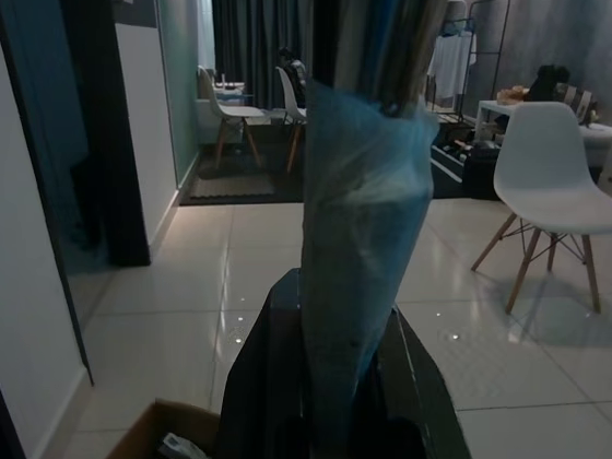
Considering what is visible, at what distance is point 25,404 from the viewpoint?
3.020 ft

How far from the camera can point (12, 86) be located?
90.3 cm

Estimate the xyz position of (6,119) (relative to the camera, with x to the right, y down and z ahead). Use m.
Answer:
(-0.594, -0.217, 0.878)

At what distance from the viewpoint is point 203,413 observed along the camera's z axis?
3.038 feet

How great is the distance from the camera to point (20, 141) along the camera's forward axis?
3.036 feet

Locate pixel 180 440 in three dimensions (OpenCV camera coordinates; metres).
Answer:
(-0.267, 0.451, 0.936)

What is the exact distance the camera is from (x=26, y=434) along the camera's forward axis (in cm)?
92.1

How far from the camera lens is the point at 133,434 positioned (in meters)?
0.892

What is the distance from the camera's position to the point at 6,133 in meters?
0.877

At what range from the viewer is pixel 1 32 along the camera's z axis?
87.4cm

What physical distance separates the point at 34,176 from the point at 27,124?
0.370 ft

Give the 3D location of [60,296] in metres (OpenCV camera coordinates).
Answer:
(-0.605, 0.166, 1.086)

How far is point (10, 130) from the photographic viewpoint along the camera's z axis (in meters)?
0.895
